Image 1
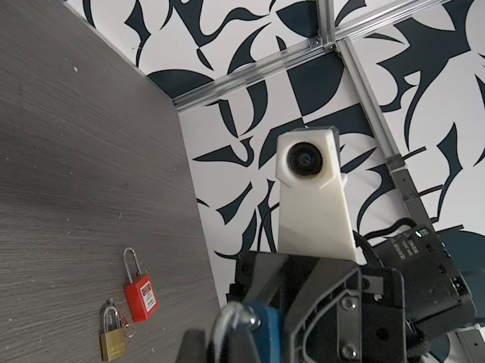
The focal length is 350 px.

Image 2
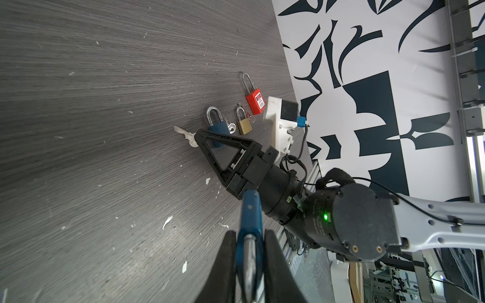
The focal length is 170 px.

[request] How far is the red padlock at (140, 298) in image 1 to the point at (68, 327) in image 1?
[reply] about 115 millimeters
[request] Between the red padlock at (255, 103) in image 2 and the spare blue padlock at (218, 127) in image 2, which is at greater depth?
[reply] the red padlock
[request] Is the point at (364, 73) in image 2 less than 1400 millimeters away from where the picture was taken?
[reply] yes
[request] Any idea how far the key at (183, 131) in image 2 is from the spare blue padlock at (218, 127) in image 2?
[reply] about 58 millimeters
